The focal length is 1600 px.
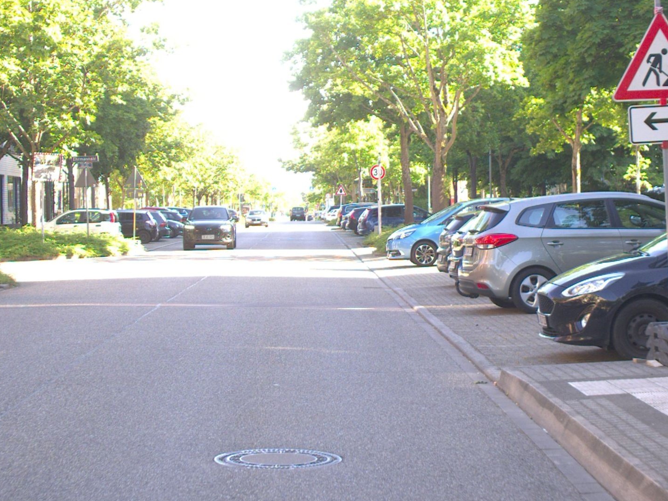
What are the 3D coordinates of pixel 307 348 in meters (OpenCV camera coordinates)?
(-0.28, 1.03, 16.96)

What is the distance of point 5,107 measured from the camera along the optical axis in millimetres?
55293

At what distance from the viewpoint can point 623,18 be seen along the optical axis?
25.5 m

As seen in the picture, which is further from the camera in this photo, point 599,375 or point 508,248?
point 508,248

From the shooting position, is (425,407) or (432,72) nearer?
(425,407)

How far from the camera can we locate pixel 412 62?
2366 inches

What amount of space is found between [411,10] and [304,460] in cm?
3835

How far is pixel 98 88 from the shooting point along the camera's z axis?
53.5 m

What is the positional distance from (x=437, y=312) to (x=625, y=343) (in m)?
8.03

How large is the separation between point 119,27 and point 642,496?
171 ft

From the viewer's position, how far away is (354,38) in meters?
62.4

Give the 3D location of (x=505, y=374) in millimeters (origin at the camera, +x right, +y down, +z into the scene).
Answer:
(1534, 1105, 14357)

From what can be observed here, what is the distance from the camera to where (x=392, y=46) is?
57.1 meters

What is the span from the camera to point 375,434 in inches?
424

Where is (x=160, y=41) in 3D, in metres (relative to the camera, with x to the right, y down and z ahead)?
(-5.54, -6.63, 50.99)

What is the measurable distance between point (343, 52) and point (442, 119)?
4.90 meters

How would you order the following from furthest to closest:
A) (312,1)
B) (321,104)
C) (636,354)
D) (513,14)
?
(321,104) > (312,1) > (513,14) > (636,354)

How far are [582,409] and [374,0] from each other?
120ft

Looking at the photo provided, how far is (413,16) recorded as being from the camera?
52.8m

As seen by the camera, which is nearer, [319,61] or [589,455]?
[589,455]

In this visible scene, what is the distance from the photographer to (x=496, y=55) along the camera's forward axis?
46105 mm

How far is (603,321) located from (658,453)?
226 inches

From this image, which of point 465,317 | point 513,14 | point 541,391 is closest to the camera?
point 541,391
